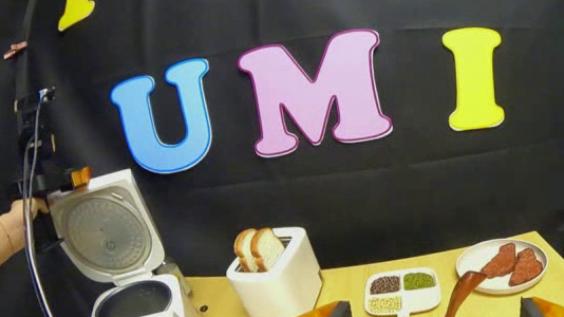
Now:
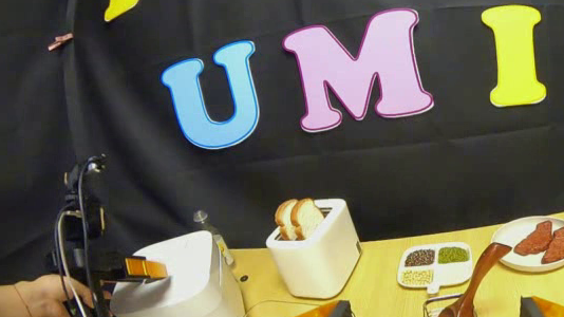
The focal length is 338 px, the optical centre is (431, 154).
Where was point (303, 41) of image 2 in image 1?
[259, 61]
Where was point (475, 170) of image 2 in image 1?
[433, 194]
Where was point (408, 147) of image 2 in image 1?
[366, 172]
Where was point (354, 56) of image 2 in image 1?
[312, 78]
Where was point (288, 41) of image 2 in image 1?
[244, 61]
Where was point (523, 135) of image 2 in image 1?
[480, 159]
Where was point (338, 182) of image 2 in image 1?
[294, 208]
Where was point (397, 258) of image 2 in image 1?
[362, 286]
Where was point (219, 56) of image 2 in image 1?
[171, 74]
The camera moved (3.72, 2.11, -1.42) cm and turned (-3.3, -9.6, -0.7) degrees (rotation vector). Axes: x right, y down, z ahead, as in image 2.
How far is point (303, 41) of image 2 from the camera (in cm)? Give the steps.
Match in image 1: (259, 61)
Lens distortion: too large to triangulate
Estimated depth ≈ 81.5 cm
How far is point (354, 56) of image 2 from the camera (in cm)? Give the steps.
Match in image 1: (312, 78)
Lens distortion: too large to triangulate
Estimated depth ≈ 83.7 cm
